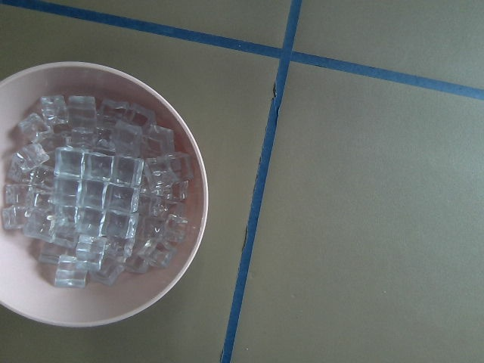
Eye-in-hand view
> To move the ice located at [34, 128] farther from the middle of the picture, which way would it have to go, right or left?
left
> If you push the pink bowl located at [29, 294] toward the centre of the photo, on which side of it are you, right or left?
left
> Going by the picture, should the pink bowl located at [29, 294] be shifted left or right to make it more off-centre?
left
